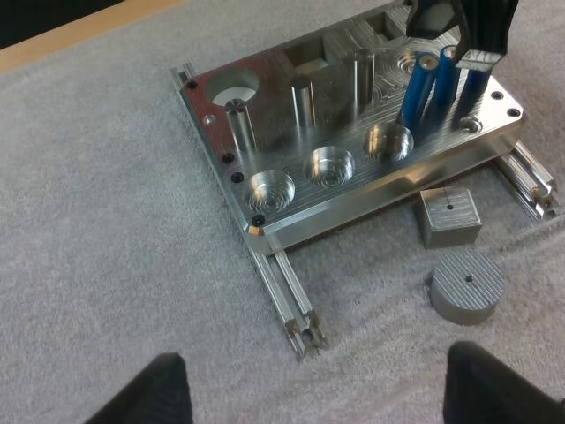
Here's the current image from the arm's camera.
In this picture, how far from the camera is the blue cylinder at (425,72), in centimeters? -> Somewhere near 40.1 centimeters.
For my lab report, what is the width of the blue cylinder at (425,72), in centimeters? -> Looks like 1.7 centimeters.
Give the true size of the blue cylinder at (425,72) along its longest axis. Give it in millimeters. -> I make the blue cylinder at (425,72) about 59 millimeters.
